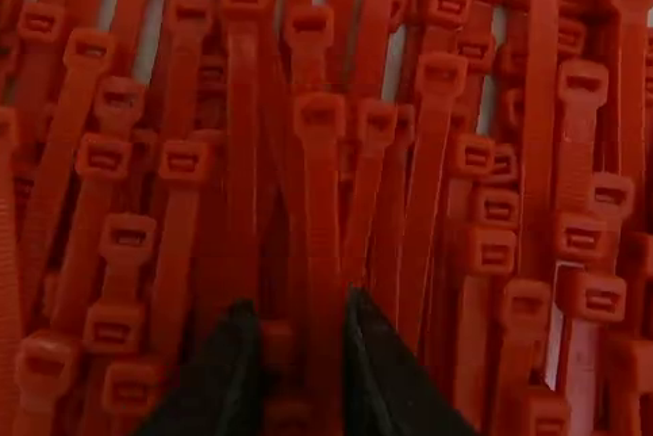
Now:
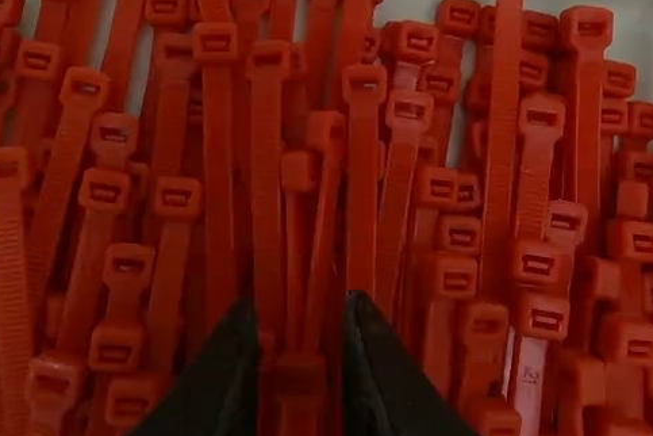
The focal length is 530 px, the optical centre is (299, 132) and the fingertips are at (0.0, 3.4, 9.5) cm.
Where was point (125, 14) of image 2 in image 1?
out of view
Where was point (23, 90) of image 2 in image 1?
[25, 54]
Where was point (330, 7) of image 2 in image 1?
out of view
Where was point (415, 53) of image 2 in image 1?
[446, 17]
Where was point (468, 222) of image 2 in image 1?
[505, 194]
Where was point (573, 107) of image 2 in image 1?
[615, 74]
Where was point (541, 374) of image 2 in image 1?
[594, 360]
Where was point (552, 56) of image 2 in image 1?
[588, 22]
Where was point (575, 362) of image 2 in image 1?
[630, 346]
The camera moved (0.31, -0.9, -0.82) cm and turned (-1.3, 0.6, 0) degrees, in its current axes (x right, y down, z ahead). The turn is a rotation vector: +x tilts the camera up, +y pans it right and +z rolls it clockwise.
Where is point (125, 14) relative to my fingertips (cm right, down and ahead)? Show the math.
Same point in image 1: out of view, so can't triangulate
Estimated depth: about 11.6 cm
Right of the camera = (x - centre x) * depth / focal length = (125 - 299) * 11.6 / 530 = -3.8 cm
Down from the camera = (y - centre y) * depth / focal length = (14 - 132) * 11.6 / 530 = -2.6 cm
From the fingertips = (right, down, depth) - fingertips = (-3.8, -2.6, 11.6) - (0.0, 3.4, 9.5) = (-3.8, -6.0, 2.1) cm
If I closed now, would that point be between the fingertips? no
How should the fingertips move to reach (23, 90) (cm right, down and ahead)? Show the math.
Same point in image 1: (25, 54)
Lens distortion: small
With the camera's turn undone = (25, 54) rotated by (1.3, -0.6, 0) degrees = (17, 41)
Disparity in y = 41 - 90 = -49 px
Pixels from centre = 41 - 132 = -91 px
Depth = (focal length * move down - pixels from centre * move ahead) / disparity = (530 * (-0.9) - (-91) * (-0.82)) / (-49) = (-477 - 74.62) / (-49) = -551.62 / (-49) = 11.3 cm
Right of the camera = (x - centre x) * depth / focal length = (23 - 299) * 11.3 / 530 = -5.9 cm
Down from the camera = (y - centre y) * depth / focal length = (90 - 132) * 11.3 / 530 = -0.9 cm
From the fingertips = (right, down, depth) - fingertips = (-5.9, -0.9, 11.3) - (0.0, 3.4, 9.5) = (-5.9, -4.3, 1.8) cm
If I closed now, would that point be between the fingertips? no
